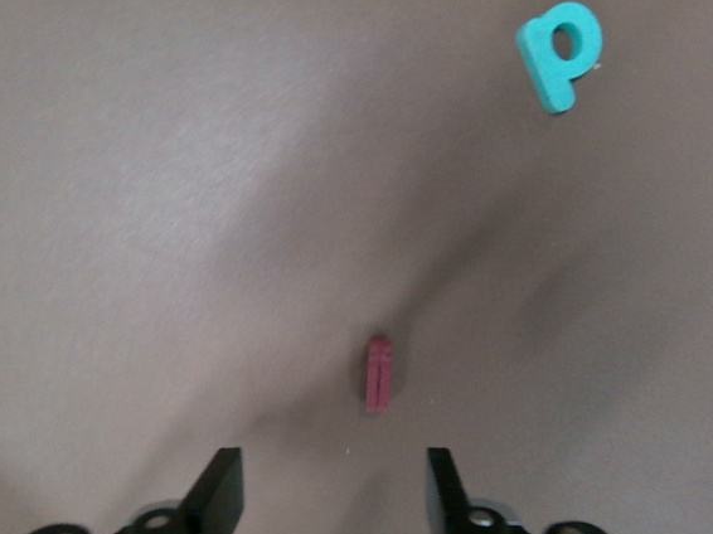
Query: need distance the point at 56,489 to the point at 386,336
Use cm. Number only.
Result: 14.1
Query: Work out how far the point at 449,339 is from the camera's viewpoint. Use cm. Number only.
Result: 18.5
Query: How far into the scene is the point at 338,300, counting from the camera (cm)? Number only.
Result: 18.0
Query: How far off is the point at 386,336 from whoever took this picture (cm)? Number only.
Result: 18.3
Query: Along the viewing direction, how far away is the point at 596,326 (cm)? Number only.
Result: 18.7
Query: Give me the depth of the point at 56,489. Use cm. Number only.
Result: 18.6
